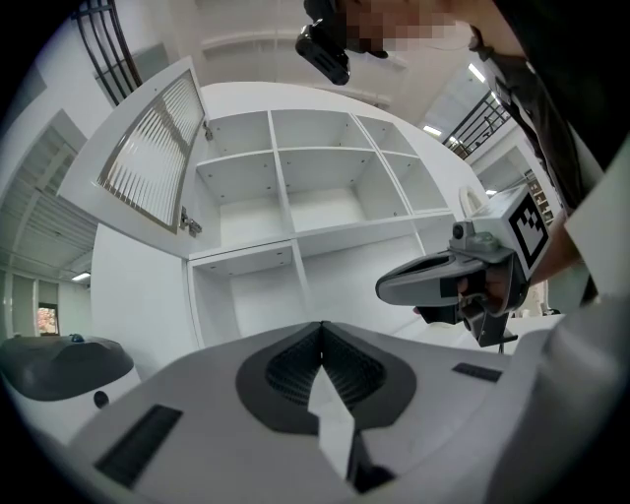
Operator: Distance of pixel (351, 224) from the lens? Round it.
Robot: 16 in
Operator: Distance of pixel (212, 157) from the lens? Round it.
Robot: 20 in
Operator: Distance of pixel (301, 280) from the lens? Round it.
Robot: 13 in
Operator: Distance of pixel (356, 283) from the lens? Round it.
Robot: 24 in
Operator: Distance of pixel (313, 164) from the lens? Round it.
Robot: 21 in
